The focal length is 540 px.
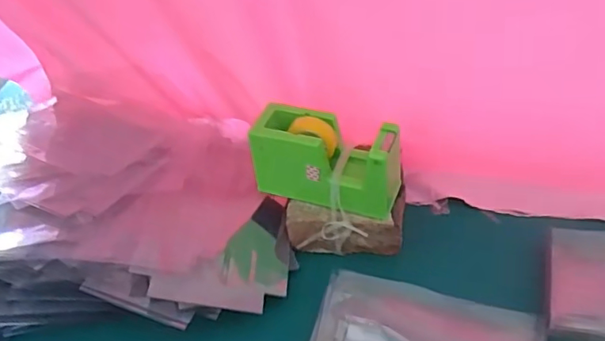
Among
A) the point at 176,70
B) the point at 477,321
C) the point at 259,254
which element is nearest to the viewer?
the point at 477,321

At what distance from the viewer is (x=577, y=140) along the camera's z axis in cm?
55.0

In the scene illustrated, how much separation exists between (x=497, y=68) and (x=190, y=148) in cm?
33.6

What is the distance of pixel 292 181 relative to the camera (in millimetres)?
495

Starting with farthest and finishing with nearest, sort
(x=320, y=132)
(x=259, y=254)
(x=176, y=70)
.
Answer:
(x=176, y=70)
(x=259, y=254)
(x=320, y=132)

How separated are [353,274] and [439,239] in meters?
0.119

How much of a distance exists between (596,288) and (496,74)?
0.769ft

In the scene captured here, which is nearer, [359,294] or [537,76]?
[359,294]

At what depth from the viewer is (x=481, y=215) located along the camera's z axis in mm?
548

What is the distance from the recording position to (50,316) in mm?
486

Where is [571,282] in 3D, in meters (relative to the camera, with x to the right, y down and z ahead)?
(0.232, 0.097, 0.468)

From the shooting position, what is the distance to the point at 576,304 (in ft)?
1.495

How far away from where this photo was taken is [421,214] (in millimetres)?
557

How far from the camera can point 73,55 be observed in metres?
0.624

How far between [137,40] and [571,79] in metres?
0.459

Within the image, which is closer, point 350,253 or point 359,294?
point 359,294

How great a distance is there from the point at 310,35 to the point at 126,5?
20.0 cm

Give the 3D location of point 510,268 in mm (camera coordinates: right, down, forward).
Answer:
(195, 92, 509)

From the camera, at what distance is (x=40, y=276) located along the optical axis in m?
0.465

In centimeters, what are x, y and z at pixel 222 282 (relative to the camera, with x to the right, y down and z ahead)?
(-7.0, 9.8, 47.3)

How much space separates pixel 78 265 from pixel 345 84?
316 mm

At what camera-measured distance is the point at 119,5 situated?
57.7 centimetres

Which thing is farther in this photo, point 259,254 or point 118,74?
point 118,74
